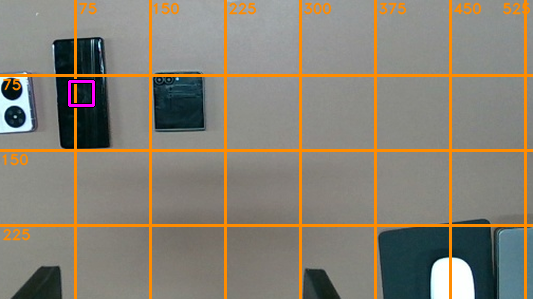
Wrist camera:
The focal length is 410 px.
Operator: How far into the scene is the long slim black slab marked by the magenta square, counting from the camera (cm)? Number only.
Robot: 58.2
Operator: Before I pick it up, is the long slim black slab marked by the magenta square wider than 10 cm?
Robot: No
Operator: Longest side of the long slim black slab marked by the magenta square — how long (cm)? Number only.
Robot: 15.8
